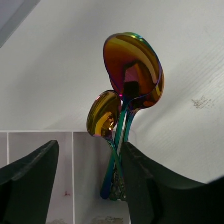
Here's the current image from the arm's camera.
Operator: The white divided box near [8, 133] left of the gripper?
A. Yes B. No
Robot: A.
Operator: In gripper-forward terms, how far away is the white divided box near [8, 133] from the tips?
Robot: 0.6 inches
